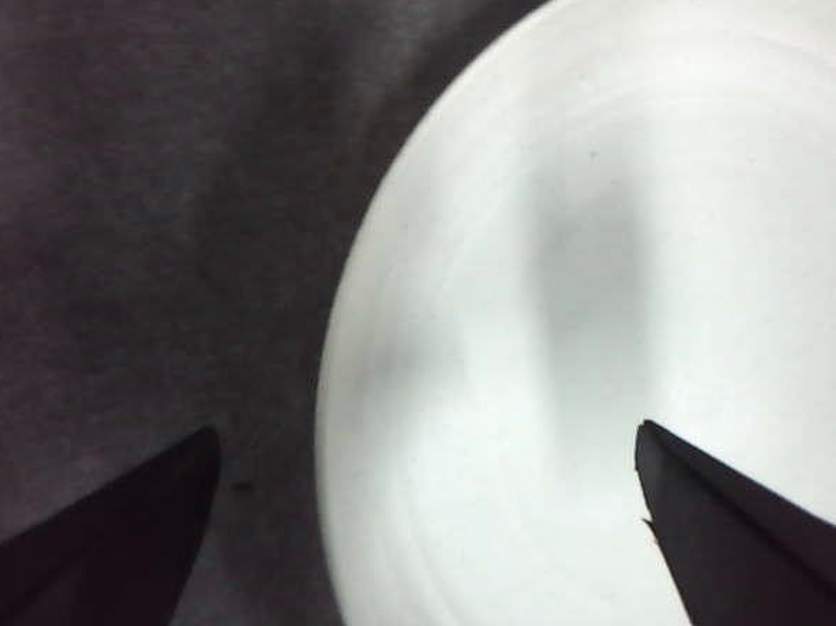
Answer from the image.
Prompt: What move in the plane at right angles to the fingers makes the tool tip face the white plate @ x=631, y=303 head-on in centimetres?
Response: right: 4.7 cm; up: 1.4 cm

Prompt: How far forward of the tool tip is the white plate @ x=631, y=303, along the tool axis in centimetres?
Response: ~3.8 cm

